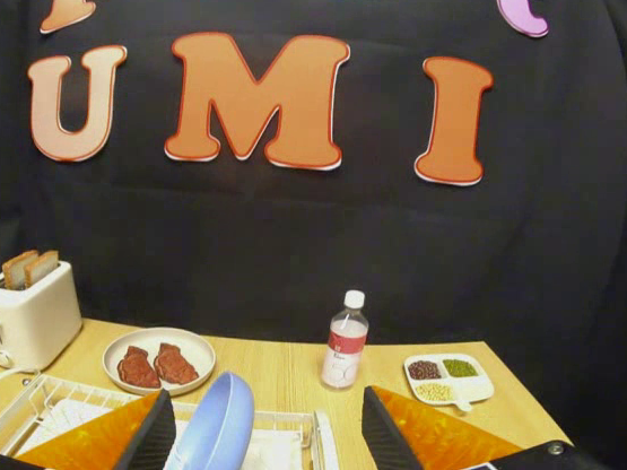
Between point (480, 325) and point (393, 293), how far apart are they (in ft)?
0.822

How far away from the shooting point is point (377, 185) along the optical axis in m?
0.704

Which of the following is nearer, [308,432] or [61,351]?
[308,432]

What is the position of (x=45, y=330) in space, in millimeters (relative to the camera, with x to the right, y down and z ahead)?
(-431, 180, 469)

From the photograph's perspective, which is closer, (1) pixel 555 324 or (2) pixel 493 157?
(2) pixel 493 157

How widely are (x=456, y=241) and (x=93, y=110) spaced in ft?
2.724

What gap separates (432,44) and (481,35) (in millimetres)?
133

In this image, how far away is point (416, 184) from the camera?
0.703 metres

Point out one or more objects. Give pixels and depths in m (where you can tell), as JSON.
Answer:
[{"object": "toaster", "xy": [28, 313], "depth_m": 0.426}, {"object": "bottle", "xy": [345, 342], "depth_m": 0.517}, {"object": "divided tray", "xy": [449, 377], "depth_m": 0.558}, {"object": "blue plate", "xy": [209, 454]}]

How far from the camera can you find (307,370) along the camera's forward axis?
0.602 meters

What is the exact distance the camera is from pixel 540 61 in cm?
63.1

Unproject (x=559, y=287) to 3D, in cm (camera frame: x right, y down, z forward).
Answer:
(60.2, 13.7, 74.2)

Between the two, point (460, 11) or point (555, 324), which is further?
point (555, 324)

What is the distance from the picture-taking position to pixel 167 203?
0.705m

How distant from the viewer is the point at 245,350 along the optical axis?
0.648 meters

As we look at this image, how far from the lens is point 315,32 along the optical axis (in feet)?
2.036

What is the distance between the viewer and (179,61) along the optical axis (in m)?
0.627

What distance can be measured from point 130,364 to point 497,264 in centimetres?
76.1
